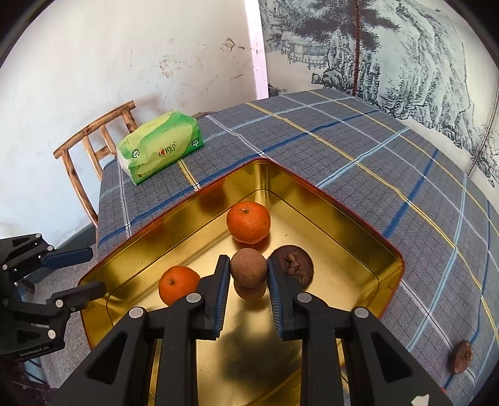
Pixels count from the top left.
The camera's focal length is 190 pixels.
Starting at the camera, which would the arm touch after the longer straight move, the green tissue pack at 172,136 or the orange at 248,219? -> The green tissue pack
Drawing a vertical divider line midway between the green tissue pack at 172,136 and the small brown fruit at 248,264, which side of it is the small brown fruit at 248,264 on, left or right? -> Right
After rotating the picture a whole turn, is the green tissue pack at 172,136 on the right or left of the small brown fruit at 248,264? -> Left
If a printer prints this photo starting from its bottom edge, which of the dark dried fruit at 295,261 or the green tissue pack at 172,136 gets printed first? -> The dark dried fruit
